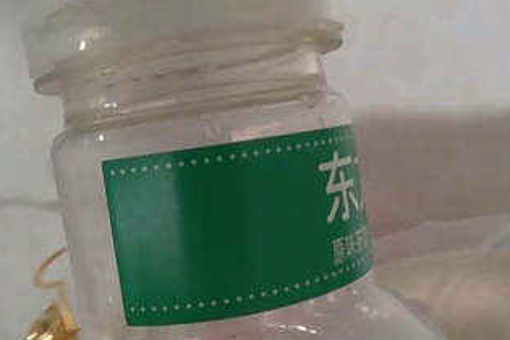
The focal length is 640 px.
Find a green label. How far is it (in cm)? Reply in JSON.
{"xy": [237, 229], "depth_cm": 6.6}
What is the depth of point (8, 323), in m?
0.78
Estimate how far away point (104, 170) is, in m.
0.07
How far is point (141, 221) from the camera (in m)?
0.07
